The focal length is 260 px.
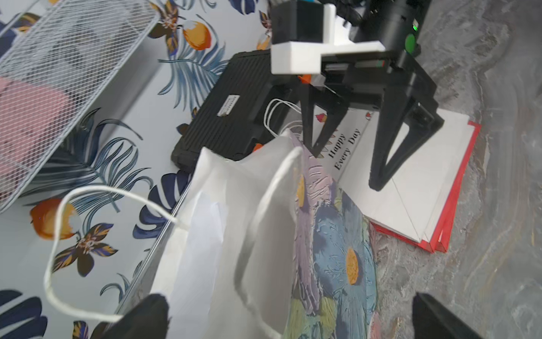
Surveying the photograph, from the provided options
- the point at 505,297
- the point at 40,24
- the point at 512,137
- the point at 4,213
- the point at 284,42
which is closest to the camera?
the point at 284,42

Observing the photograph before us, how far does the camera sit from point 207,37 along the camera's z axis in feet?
2.39

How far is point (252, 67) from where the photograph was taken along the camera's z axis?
682 mm

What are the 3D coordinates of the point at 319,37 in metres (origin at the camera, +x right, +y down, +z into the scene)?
(0.035, -0.087, 0.177)

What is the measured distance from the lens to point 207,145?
2.012ft

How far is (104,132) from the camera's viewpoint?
1.886 feet

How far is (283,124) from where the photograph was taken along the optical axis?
0.62m

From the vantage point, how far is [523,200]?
12.32 inches

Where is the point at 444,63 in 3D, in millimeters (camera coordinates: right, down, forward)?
(339, -193, 469)

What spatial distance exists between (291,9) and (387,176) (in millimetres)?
142

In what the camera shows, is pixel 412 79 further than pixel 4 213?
No

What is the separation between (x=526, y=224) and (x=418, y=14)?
0.952 ft

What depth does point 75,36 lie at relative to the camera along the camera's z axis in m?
0.41

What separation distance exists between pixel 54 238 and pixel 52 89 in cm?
30.0

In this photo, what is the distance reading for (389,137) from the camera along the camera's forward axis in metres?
0.19

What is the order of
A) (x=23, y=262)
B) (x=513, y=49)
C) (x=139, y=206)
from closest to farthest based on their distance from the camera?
(x=513, y=49) → (x=23, y=262) → (x=139, y=206)

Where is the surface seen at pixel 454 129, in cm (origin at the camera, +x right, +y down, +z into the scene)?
(29.1, -6.0, 38.2)

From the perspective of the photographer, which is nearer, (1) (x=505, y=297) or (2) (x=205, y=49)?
(1) (x=505, y=297)

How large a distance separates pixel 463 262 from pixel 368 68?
27.8 centimetres

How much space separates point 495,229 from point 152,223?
27.63 inches

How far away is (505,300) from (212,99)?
0.69 m

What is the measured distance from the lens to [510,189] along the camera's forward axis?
326 millimetres
